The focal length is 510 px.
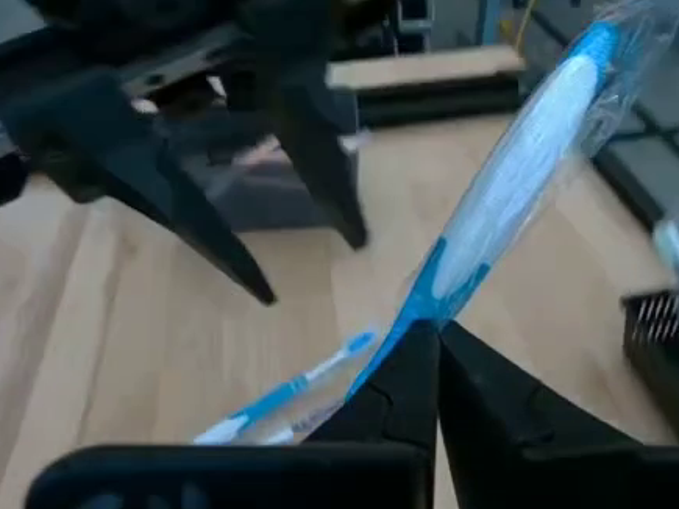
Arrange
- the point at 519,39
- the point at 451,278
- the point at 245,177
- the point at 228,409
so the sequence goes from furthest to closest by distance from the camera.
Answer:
the point at 519,39
the point at 245,177
the point at 228,409
the point at 451,278

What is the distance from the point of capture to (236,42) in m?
0.166

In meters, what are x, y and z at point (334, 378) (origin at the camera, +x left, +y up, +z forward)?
(0.003, -0.093, 0.378)

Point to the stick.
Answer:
(428, 306)

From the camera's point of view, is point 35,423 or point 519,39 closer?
point 35,423

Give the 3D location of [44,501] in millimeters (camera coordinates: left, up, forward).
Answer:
(21, -17, 37)

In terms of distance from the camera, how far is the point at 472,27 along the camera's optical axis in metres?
2.750

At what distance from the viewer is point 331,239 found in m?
0.482

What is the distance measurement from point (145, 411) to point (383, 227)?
25.6 cm

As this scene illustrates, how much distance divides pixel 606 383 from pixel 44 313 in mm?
458

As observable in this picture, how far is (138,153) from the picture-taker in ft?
0.474

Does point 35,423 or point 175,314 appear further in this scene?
point 175,314

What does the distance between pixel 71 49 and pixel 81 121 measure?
0.028 m

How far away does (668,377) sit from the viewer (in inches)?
11.96

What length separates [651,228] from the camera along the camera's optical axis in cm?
44.7

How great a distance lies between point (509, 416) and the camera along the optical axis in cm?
6.2

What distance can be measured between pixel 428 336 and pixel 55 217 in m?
0.544

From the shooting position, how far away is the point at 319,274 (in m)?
0.453
